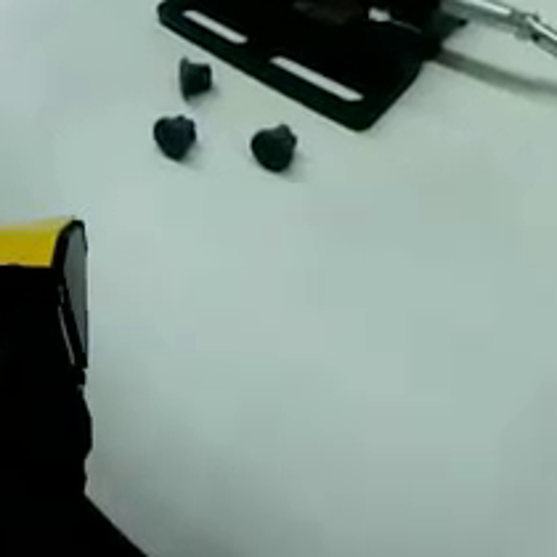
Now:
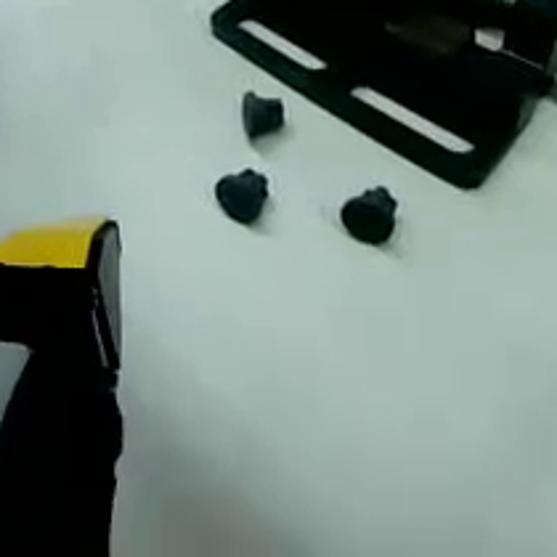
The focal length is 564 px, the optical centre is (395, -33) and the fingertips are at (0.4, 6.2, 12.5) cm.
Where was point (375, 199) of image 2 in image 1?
[278, 134]
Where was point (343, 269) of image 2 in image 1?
[250, 192]
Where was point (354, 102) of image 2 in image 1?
[270, 67]
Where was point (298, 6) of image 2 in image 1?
out of view
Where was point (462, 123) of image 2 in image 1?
[355, 78]
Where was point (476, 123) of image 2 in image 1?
[366, 78]
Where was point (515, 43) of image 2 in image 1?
[400, 13]
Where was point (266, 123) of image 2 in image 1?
[197, 84]
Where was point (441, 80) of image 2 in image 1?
[339, 45]
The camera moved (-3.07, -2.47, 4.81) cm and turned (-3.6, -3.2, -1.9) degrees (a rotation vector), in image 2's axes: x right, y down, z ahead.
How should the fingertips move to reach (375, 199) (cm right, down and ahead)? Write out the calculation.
Match in image 1: (278, 134)
Lens distortion: large, but it mostly cancels out here
With the camera's turn undone = (278, 134) rotated by (3.6, 3.2, 1.9) degrees = (307, 91)
Parallax in y = 91 - 199 = -108 px
Pixels from centre = 91 - (-33) = 124 px
Depth = (focal length * move down - pixels from centre * move ahead) / parallax = (564 * (-2.47) - 124 * 4.81) / (-108) = (-1393.08 - 596.44) / (-108) = -1989.52 / (-108) = 18.4 cm
Right of the camera ~ -0.7 cm
Down from the camera ~ 8.1 cm
Offset = (right, down, depth) - fingertips = (-0.7, 8.1, 18.4) - (0.4, 6.2, 12.5) = (-1.1, 1.9, 5.9) cm
Between the fingers? no
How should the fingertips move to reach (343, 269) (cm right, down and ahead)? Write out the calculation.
Match in image 1: (250, 192)
Lens distortion: too large to triangulate
Depth ~ 16.6 cm
Right of the camera ~ -1.7 cm
Down from the camera ~ 9.9 cm
Offset = (right, down, depth) - fingertips = (-1.7, 9.9, 16.6) - (0.4, 6.2, 12.5) = (-2.1, 3.7, 4.1) cm
Between the fingers? no
